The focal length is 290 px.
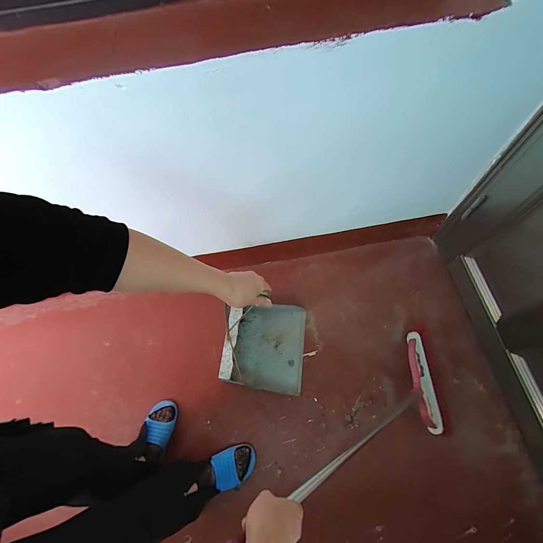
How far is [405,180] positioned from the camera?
84.1 cm

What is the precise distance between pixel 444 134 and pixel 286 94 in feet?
1.42

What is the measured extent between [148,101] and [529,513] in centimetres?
135.6

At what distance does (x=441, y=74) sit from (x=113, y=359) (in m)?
1.24

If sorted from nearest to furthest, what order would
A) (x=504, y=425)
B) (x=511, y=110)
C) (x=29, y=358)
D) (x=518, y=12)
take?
(x=518, y=12)
(x=511, y=110)
(x=504, y=425)
(x=29, y=358)

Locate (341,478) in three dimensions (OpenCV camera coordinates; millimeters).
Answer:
(208, 613, 849)

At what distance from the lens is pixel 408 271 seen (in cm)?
110.3

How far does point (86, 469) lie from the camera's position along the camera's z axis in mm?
596

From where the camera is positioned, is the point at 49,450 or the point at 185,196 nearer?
the point at 49,450

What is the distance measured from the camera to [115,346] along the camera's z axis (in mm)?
1047

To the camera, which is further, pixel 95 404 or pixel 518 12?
pixel 95 404

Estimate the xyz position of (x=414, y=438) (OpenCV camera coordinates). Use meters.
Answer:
(0.432, 0.504, 0.866)

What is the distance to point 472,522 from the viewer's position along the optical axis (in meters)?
0.79

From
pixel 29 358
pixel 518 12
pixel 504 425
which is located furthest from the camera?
pixel 29 358

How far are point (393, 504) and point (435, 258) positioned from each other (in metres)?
0.84

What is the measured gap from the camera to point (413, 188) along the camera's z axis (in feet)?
2.85

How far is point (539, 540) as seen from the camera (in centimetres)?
76.0

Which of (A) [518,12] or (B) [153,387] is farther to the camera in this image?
(B) [153,387]

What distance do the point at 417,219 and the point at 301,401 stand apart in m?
0.76

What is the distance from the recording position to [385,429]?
87.7 cm

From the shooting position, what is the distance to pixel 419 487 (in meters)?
0.83

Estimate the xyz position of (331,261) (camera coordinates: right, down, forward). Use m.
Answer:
(0.241, -0.042, 1.154)

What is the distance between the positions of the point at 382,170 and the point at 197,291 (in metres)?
0.65
